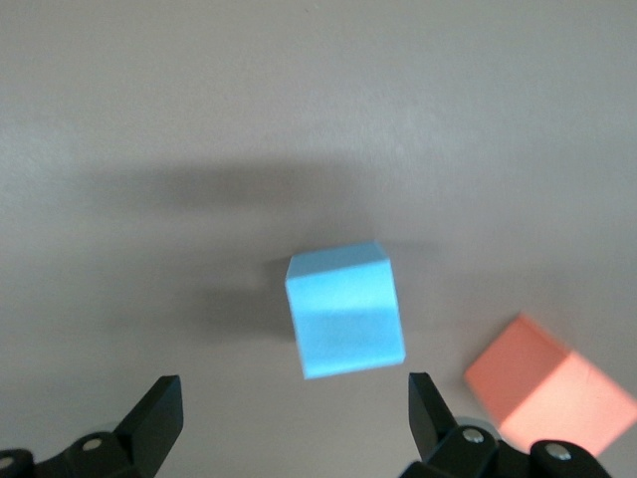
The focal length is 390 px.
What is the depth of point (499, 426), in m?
0.226
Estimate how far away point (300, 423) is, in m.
0.291
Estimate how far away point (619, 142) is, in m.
0.249
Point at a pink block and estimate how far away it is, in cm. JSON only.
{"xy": [538, 388], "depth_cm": 22.0}
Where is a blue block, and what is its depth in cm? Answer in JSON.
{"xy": [341, 289], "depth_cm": 21.1}
